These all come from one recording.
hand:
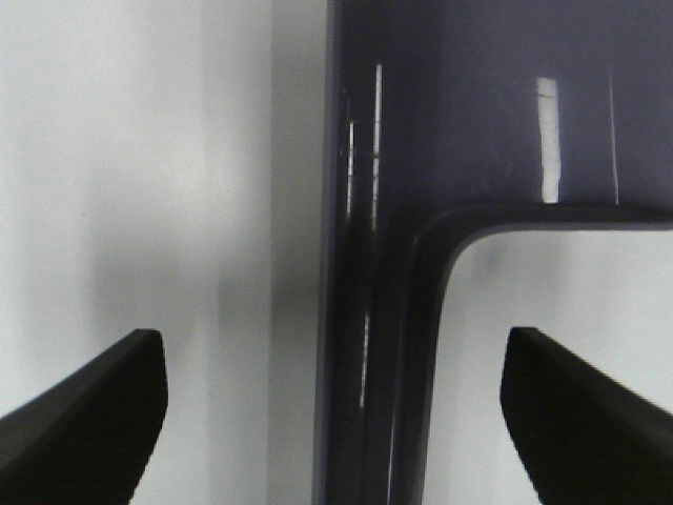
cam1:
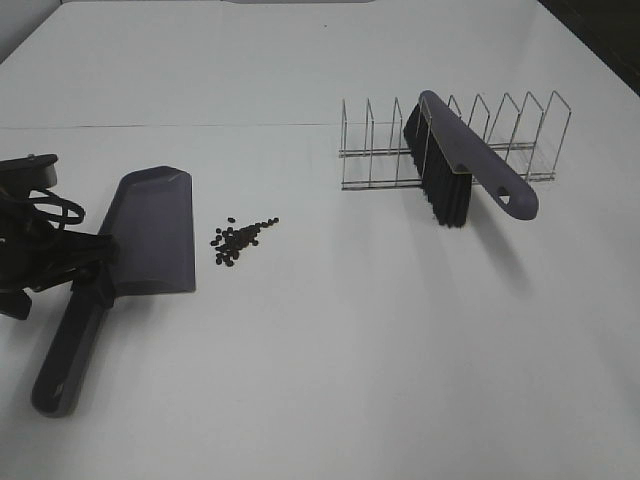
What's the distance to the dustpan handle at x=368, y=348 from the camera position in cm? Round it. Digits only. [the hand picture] 16
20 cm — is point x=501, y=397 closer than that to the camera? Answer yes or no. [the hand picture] Yes
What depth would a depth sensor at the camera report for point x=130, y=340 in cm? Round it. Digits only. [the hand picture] 11
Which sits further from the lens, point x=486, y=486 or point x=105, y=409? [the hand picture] point x=486, y=486
